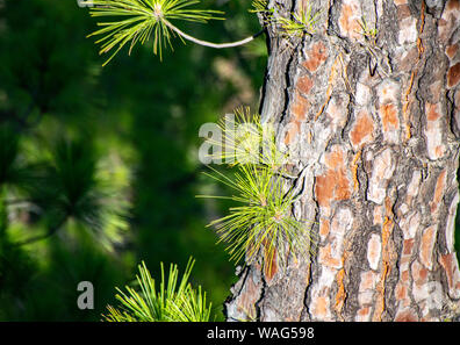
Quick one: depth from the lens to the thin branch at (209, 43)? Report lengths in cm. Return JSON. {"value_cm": 98.9}
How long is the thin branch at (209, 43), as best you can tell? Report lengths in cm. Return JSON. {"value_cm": 14.5}
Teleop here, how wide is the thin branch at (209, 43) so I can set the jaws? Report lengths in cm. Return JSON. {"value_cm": 0.7}
